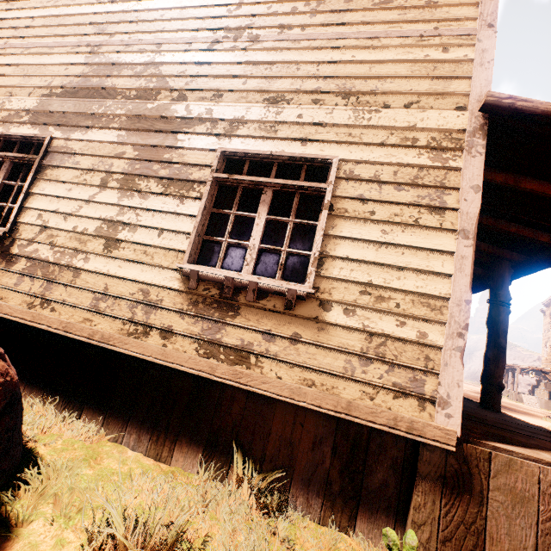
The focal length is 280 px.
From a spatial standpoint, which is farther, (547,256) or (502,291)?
(502,291)

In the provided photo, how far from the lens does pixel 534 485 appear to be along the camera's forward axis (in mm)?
1995

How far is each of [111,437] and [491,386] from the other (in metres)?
5.61

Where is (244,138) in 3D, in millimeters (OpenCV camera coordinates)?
(-371, -1623, 3256)

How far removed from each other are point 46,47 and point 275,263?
33.2ft

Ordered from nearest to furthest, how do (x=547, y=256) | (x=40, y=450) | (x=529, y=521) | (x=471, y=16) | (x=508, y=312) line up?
(x=529, y=521) < (x=40, y=450) < (x=471, y=16) < (x=547, y=256) < (x=508, y=312)

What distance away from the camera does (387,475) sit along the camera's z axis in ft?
7.50

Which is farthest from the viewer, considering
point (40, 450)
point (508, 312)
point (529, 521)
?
point (508, 312)

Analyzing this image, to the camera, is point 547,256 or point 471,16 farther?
point 547,256

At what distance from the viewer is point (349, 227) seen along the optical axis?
2736 mm

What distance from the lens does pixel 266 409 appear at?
259cm

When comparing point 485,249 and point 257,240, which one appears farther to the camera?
point 485,249

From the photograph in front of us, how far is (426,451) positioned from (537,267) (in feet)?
13.6

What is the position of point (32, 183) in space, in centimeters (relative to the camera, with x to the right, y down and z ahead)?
(-331, -125, 375)

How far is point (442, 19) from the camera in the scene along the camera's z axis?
3.09 meters

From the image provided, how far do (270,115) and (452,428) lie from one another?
3.55 m

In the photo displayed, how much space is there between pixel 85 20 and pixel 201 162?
365 centimetres

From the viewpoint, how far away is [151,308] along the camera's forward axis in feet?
9.72

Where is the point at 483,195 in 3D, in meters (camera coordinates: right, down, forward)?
(3.05, -1.18, 4.04)

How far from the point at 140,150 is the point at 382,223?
10.1ft

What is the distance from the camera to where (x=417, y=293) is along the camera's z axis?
8.09 feet

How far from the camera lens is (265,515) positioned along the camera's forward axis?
2.12 metres

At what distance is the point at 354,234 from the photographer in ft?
8.86
